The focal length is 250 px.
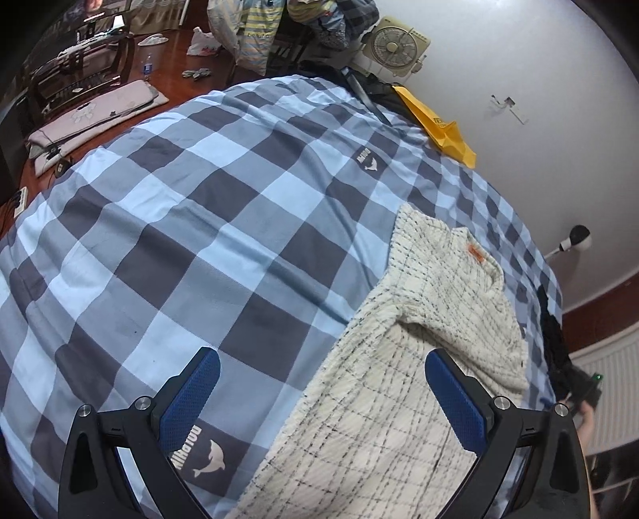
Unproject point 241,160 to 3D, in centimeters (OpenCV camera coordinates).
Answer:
(-13.2, -18.5, 34.6)

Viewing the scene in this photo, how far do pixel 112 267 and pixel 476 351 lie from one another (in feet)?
1.889

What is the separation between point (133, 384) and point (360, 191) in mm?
450

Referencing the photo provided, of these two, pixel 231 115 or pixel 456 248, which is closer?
pixel 231 115

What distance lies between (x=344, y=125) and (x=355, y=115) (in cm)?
9.0

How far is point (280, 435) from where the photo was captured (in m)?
0.210

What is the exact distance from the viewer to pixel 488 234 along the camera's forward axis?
2.058ft

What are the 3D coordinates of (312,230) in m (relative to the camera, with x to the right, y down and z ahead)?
(-0.017, -0.065, 0.346)

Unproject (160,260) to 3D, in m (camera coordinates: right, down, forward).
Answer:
(-0.186, -0.018, 0.236)

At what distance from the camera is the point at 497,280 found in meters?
0.503

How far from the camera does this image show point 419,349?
0.326 metres

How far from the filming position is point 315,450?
8.61 inches

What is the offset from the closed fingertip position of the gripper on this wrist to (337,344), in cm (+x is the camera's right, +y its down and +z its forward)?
(1.5, 4.3, 14.9)

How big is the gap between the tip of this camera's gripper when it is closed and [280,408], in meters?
0.149

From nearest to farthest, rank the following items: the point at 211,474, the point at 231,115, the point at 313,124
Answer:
the point at 211,474 → the point at 231,115 → the point at 313,124

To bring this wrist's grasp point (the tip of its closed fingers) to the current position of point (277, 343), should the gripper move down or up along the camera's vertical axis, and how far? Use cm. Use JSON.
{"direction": "down", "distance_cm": 3.8}

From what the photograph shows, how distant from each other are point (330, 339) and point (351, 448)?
138 millimetres

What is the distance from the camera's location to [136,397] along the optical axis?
16.9cm

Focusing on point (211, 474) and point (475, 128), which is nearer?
point (211, 474)

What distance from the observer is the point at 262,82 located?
0.489 meters

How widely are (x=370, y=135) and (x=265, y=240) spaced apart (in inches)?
17.28

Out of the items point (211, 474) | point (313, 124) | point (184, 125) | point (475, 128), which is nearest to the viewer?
point (211, 474)

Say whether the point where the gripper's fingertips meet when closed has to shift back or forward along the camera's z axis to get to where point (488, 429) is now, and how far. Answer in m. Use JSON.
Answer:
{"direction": "back", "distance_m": 0.076}

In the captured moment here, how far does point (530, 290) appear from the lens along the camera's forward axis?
2.125ft

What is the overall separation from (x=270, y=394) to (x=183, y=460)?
0.405 feet

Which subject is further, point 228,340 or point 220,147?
point 220,147

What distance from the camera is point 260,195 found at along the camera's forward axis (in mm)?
333
